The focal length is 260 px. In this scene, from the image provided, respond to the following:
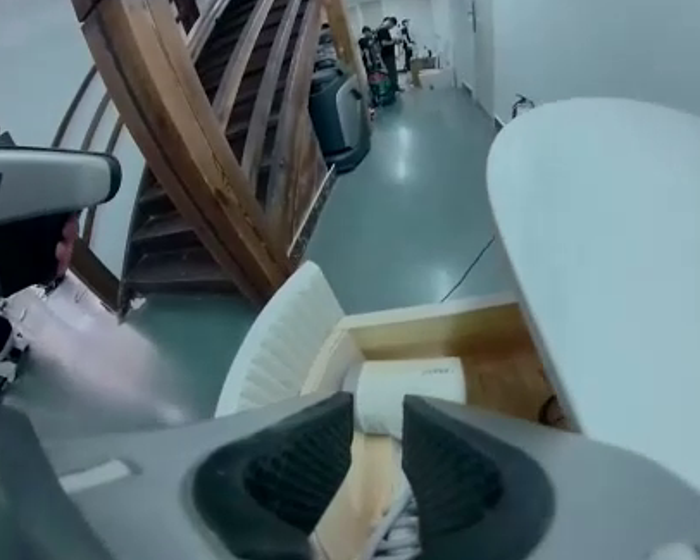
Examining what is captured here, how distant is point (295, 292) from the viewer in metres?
0.22

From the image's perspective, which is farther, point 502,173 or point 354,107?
point 354,107

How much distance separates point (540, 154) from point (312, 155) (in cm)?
156.7

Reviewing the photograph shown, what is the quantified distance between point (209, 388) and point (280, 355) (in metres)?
1.00

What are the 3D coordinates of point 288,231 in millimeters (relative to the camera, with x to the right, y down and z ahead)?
(-305, -237, 1266)

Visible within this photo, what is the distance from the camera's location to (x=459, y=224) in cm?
126.3

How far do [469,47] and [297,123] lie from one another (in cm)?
280.7

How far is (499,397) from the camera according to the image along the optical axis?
0.26 m

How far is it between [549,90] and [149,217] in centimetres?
260.0

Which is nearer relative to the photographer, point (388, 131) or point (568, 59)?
point (568, 59)

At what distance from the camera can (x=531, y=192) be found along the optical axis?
119 millimetres

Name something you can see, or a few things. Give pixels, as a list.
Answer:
- hair dryer (421, 378)
- open drawer (450, 328)

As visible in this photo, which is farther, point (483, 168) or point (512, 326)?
point (483, 168)

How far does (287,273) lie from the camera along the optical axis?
95.7 centimetres

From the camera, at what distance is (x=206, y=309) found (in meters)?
1.26

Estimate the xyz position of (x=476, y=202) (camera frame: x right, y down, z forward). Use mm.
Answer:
(724, -445, 1342)

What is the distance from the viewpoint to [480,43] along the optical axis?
187.1cm

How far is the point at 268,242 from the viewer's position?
0.85 m
